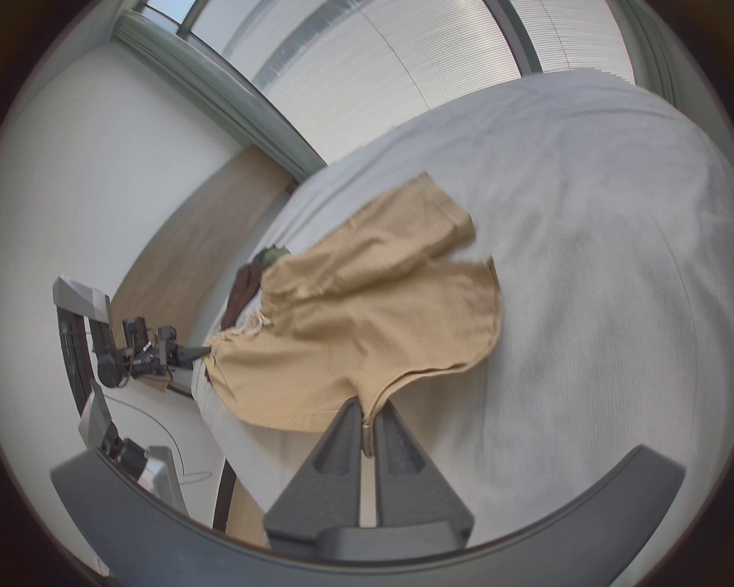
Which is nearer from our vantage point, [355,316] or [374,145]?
[355,316]

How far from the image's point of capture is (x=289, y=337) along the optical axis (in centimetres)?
31.3

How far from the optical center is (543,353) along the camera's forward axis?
4.85 inches

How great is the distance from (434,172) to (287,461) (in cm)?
56.1

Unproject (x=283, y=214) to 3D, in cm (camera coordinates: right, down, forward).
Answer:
(-47.2, -45.4, 103.4)

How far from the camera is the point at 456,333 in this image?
170mm

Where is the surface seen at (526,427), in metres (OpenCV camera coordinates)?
(0.121, 0.101, 0.105)

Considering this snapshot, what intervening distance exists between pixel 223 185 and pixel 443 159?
1187 mm

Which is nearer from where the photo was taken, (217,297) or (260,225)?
(217,297)

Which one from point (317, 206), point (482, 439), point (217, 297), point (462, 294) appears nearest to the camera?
point (482, 439)

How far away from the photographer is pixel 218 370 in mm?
290

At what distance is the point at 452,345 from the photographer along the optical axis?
0.542 ft

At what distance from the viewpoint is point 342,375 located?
0.218 meters

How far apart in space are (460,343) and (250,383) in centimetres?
29.7

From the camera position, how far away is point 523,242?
0.176 meters

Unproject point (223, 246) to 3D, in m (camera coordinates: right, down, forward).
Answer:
(-0.757, -0.252, 0.889)

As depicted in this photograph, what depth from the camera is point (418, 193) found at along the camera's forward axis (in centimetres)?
33.8

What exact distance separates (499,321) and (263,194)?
1.391 meters

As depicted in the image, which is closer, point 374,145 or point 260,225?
point 374,145

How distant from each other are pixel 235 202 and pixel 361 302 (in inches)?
45.81

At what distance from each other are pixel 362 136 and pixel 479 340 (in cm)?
135.7

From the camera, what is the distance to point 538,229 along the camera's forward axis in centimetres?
17.0

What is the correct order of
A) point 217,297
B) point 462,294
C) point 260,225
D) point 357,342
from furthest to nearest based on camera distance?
point 260,225
point 217,297
point 357,342
point 462,294
